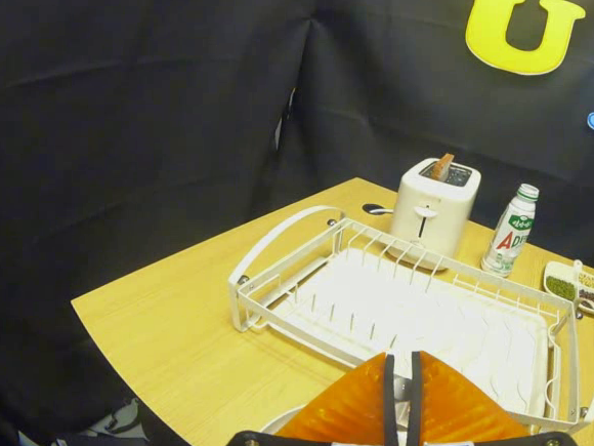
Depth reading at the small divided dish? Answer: 47.8 cm
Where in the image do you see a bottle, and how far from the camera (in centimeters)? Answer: [511, 230], 46.4 cm
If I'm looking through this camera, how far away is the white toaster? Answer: 46.8 cm
